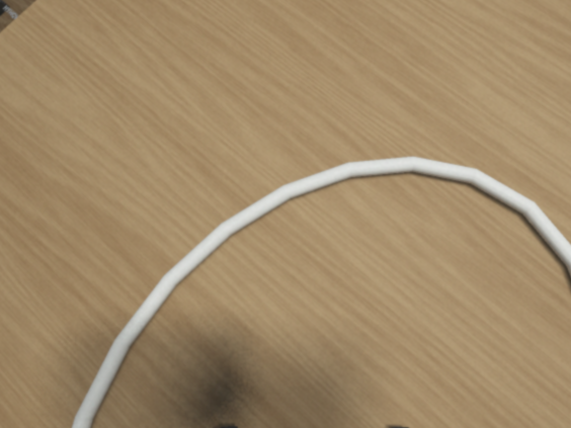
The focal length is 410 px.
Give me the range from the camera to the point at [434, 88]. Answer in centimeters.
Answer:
That's 14.0cm.
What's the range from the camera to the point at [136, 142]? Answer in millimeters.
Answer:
The camera is 156mm from the point at [136, 142].
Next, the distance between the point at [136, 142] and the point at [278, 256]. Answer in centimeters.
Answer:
Approximately 6.8cm.
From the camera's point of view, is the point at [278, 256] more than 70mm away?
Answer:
yes
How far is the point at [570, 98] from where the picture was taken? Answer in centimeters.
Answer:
Close to 13.0cm.
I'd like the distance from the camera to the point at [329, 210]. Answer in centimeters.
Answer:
Roughly 13.6cm from the viewpoint.
